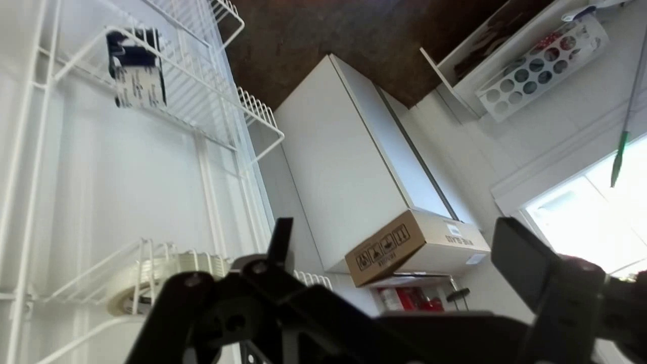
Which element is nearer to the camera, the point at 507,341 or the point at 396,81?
the point at 507,341

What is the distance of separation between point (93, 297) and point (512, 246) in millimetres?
337

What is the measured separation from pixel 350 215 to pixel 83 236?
854 mm

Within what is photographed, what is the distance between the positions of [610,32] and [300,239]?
1.330 metres

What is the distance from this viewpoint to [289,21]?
1279 mm

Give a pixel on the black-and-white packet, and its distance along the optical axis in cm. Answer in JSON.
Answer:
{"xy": [136, 74], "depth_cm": 48.8}

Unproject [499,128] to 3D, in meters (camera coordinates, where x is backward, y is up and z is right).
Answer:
(-1.511, 0.229, 0.702)

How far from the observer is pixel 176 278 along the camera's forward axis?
4.20 inches

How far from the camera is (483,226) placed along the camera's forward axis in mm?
1447

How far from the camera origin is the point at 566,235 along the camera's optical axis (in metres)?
1.315

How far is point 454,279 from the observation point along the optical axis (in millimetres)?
1354

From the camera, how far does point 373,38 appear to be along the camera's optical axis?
1415 millimetres

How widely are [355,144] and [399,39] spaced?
1.778ft

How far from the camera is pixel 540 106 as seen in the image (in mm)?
1432

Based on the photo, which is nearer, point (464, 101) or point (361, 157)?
point (361, 157)

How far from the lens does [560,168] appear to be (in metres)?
1.342

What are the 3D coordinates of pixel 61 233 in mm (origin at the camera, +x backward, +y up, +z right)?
(-335, -44, -239)
